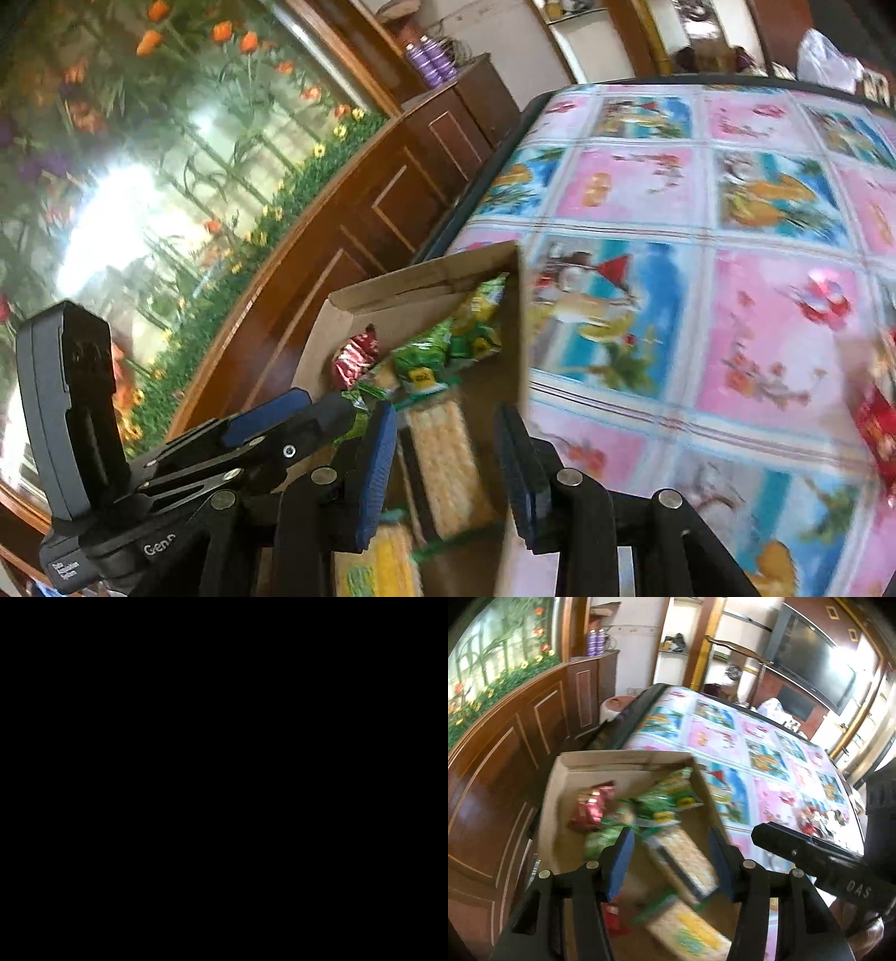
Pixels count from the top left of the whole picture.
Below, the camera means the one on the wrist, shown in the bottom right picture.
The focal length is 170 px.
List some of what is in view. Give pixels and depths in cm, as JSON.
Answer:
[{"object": "cardboard box", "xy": [565, 776], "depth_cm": 21.9}, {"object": "red bag", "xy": [592, 805], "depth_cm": 17.6}]

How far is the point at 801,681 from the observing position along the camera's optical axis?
1.028 m

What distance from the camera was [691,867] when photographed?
0.172 metres

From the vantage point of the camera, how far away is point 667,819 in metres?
0.195

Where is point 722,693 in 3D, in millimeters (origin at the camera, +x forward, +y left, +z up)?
(984, -332, 609)

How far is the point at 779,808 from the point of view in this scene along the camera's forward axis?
0.292 metres

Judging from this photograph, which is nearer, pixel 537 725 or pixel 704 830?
pixel 704 830

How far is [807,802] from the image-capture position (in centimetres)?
32.5

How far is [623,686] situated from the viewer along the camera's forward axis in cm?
144.4

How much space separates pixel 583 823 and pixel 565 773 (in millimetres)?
91

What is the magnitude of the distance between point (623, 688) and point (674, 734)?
58.06 inches

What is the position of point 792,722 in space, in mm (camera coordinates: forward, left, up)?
(1465, -1340, 704)

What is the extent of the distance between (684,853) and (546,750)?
1.145 m

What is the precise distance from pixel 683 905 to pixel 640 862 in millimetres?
69

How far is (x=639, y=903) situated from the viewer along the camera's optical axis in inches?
5.95

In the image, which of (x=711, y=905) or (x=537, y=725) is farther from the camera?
(x=537, y=725)

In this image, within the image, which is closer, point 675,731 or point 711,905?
point 711,905

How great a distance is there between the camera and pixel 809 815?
282 mm
